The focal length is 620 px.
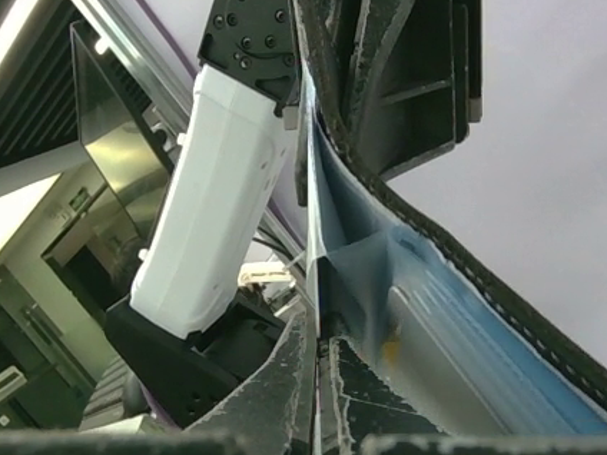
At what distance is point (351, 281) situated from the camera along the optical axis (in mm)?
151

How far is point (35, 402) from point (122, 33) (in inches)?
169.48

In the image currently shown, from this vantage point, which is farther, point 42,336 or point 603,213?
point 42,336

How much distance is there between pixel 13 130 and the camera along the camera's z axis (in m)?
4.044

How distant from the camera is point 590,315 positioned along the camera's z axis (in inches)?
25.53

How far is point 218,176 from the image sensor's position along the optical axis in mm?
366

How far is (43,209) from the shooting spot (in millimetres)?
4484

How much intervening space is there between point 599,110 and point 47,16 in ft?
10.846

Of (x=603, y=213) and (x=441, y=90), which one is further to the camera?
(x=603, y=213)

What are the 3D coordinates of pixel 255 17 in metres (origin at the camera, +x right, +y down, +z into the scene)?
(-0.024, -0.106, 0.318)

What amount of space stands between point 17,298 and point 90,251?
60.3cm

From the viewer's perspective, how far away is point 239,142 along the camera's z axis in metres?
0.353

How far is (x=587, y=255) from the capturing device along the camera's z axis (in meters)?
0.625

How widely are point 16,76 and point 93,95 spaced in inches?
127.97

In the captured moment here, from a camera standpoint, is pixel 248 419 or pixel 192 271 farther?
pixel 192 271

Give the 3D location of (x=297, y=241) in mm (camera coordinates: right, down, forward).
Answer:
(-7, 18, 767)

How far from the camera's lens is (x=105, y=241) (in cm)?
454.8

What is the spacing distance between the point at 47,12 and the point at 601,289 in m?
3.302

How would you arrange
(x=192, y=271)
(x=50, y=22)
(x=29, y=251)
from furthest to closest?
1. (x=29, y=251)
2. (x=50, y=22)
3. (x=192, y=271)

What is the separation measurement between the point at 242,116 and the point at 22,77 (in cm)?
369.8

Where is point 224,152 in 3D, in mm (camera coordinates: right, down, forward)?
(-45, -43, 358)

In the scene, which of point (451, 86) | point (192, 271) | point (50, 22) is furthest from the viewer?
point (50, 22)

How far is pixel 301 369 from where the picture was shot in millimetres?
103
